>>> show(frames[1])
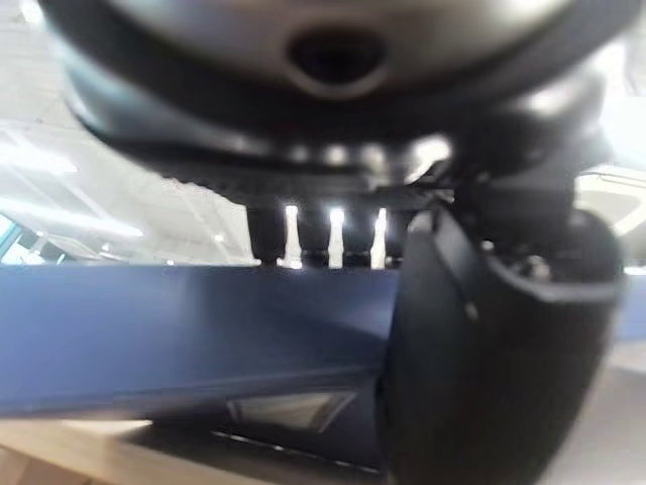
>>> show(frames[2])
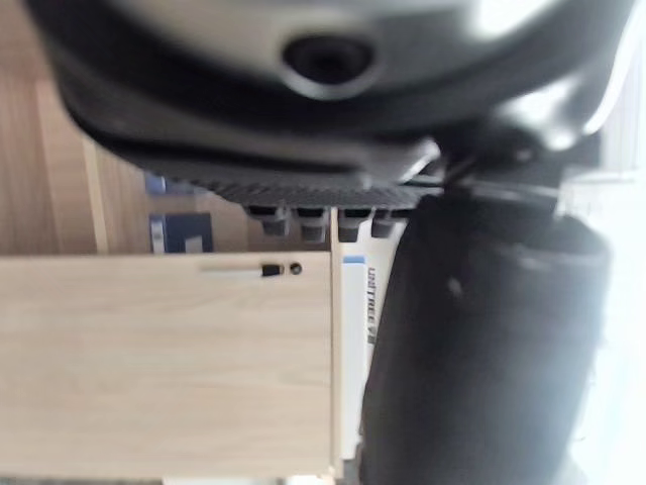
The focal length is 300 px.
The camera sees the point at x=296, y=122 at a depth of 4.7 centimeters.
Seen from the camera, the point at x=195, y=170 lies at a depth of 5.5 centimeters.
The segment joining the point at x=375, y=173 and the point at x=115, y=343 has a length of 53.1 centimeters.
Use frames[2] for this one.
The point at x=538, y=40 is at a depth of 3.7 centimeters.
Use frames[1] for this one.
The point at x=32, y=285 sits 6.3 centimeters from the camera.
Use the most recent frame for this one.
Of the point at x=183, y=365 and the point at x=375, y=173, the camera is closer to the point at x=375, y=173.
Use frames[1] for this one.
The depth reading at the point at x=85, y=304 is 6.2 centimeters.
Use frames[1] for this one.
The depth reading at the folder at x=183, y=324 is 6.3 centimeters.
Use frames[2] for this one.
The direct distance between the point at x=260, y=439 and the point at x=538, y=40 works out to 57.4 centimeters.
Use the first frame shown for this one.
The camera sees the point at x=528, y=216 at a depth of 4.2 centimeters.
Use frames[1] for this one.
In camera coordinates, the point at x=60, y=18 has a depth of 3.3 centimeters.
